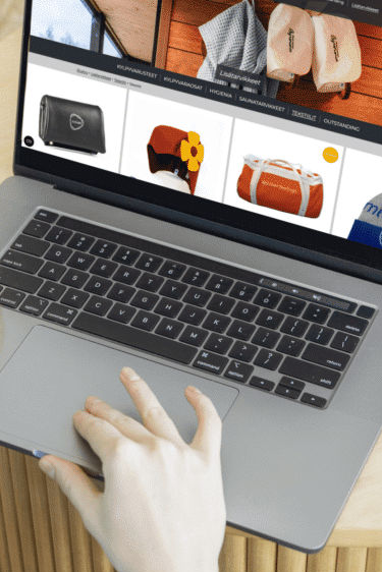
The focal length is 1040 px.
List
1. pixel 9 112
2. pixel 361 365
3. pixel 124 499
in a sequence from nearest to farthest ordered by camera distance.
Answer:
pixel 124 499
pixel 361 365
pixel 9 112

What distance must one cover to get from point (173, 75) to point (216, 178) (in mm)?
112

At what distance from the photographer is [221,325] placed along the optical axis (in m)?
1.00

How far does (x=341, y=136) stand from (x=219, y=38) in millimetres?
152

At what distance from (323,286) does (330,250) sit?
38 mm

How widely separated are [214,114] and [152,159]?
0.28ft

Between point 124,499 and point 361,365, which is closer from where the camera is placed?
point 124,499

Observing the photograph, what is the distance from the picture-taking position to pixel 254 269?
41.7 inches

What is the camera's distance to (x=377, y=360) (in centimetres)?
98

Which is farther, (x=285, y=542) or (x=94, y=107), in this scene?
(x=94, y=107)

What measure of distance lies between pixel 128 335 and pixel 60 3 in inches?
13.8

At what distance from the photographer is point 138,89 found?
1.07 metres

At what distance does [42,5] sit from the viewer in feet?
3.54

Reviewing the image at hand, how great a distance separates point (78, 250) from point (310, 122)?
267 millimetres

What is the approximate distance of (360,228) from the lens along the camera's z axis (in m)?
1.03

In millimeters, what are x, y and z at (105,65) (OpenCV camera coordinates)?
(-88, -226, 1071)

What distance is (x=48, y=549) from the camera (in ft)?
3.71

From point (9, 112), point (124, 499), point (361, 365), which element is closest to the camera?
point (124, 499)

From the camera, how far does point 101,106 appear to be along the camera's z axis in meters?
1.09

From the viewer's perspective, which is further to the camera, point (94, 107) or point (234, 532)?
point (94, 107)

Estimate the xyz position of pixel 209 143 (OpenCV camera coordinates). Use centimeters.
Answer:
(2, -14, 106)

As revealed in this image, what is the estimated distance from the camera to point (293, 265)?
1.07 meters

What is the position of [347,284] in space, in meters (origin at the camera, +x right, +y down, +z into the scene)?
(0.16, 0.00, 1.04)
